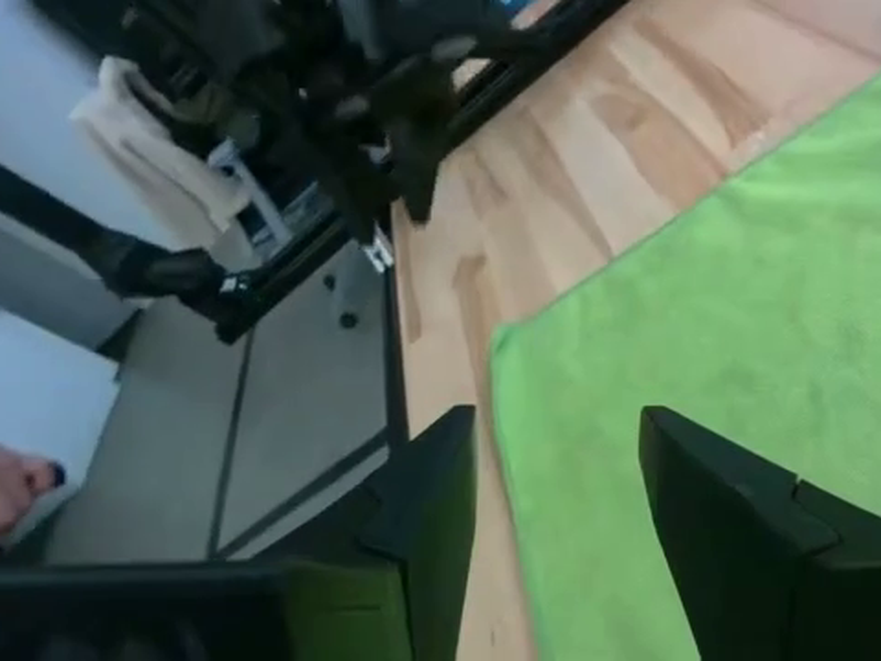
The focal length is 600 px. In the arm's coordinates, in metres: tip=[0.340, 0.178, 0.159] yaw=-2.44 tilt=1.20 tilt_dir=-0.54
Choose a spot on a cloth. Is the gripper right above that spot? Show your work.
Cloth: at (814, 313)
Going straight down, the gripper lands at: (850, 628)
Offset right in the image ~ 0.030 m, after correcting for the viewing angle (in raw pixels, the point is left of the landing spot)
Offset up in the image ~ 0.133 m
Image right, in the arm's axes = (cos(yaw), sin(yaw)) = (cos(-2.44), sin(-2.44)) = (-0.764, -0.645)
Image up, in the arm's axes = (-sin(yaw), cos(yaw)) = (0.645, -0.764)
Move = offset right * image right + offset up * image up = 0.030 * (-0.764, -0.645) + 0.133 * (0.645, -0.764) = (0.063, -0.121) m
Target = tip + move = (0.340, 0.178) + (0.063, -0.121) = (0.403, 0.057) m
Length of the move = sqrt(0.063**2 + (-0.121)**2) = 0.136 m
Lined up (within 0.02 m)? 0.136 >= 0.02, so no
